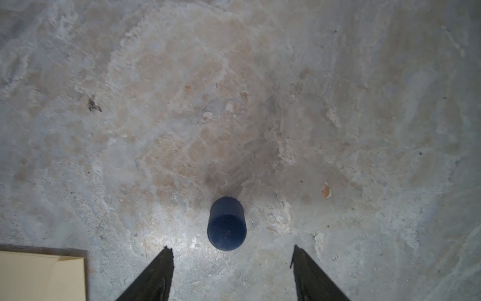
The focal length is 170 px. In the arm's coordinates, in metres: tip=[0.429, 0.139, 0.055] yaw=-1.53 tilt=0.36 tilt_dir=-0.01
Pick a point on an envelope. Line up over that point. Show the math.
Envelope: pixel (39, 277)
Spot straight below the gripper: (229, 247)
Error right in the image ≈ -0.148 m
Error up in the image ≈ -0.035 m
Image right, in the arm's axes = (cos(yaw), sin(yaw)) = (cos(-1.53), sin(-1.53)) = (0.041, -0.999)
Image up, in the arm's axes = (-sin(yaw), cos(yaw)) = (0.999, 0.041)
Move = error right × image right + error up × image up = -0.148 × (0.041, -0.999) + (-0.035) × (0.999, 0.041) = (-0.041, 0.146) m
Goal = tip + move = (0.429, 0.139) + (-0.041, 0.146) = (0.388, 0.285) m
Distance to move = √((-0.041)² + 0.146²) = 0.152 m
Lined up before the move (within 0.02 m)? 0.152 ≥ 0.02, so no
